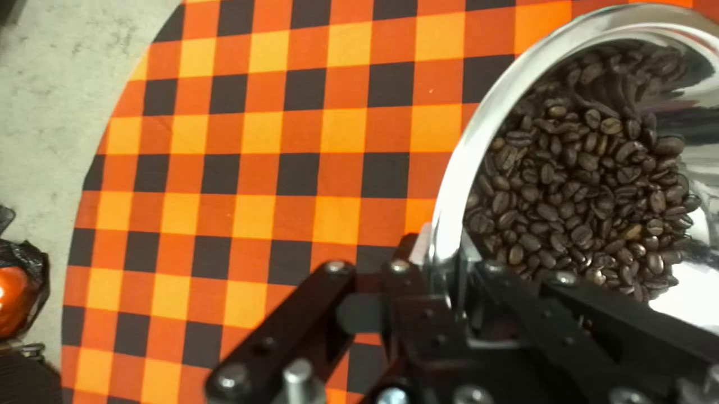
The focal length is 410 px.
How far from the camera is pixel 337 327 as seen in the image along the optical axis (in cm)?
9.9

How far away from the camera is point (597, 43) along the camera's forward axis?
15.0 cm

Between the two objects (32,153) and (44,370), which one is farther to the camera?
(32,153)

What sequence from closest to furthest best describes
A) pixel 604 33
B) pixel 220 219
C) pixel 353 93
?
pixel 604 33
pixel 353 93
pixel 220 219

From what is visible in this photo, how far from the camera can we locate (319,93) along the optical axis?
38.5cm

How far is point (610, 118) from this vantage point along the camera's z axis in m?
0.20

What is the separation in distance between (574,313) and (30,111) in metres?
2.20

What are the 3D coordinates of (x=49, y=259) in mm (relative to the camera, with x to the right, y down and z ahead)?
(-1211, 222, 1610)

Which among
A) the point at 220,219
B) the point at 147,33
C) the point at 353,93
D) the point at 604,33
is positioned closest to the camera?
the point at 604,33

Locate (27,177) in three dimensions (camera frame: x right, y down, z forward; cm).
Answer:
(-136.1, -10.3, 169.1)

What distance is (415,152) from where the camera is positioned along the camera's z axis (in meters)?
0.35

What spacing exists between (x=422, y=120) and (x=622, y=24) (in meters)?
0.22

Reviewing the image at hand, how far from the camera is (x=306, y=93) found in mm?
389

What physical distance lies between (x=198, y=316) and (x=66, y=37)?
73.78 inches

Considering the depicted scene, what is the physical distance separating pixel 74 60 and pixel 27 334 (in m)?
1.10

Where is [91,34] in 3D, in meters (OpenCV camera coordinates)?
(-1.094, -0.688, 1.683)

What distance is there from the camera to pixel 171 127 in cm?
43.4

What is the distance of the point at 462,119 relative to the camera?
0.34 metres

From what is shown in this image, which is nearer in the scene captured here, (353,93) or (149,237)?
(353,93)

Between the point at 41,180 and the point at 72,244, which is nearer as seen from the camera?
the point at 72,244

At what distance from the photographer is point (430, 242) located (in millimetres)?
146

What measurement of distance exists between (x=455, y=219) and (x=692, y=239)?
6.28 inches

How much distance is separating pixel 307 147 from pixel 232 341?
0.641 ft
